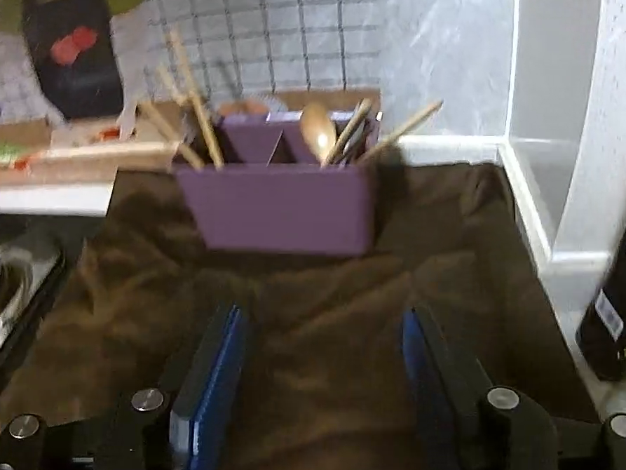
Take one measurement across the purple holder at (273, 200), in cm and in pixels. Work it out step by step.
Real span ≈ 18.2 cm
Opposite edges: (177, 180), (372, 189)
Span in pixels = √((372 - 177)² + (189 - 180)²) = 195 px
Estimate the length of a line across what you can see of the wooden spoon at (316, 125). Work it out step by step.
Real span ≈ 5.2 cm
Opposite edges: (305, 104), (330, 152)
Span in pixels = √((330 - 305)² + (152 - 104)²) = 54 px
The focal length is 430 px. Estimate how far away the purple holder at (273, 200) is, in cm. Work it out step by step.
Distance from the camera = focal length · real span / span in pixels = 430 · 18.2 / 195 = 40.1 cm
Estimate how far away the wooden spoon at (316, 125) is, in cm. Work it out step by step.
Distance from the camera = focal length · real span / span in pixels = 430 · 5.2 / 54 = 41.4 cm
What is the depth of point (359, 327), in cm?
34.3
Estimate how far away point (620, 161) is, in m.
0.259
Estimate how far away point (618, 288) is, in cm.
24.7
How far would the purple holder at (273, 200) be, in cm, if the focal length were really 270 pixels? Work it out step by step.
Distance from the camera = focal length · real span / span in pixels = 270 · 18.2 / 195 = 25.2 cm
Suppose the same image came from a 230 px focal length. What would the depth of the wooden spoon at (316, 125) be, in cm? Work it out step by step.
Distance from the camera = focal length · real span / span in pixels = 230 · 5.2 / 54 = 22.1 cm
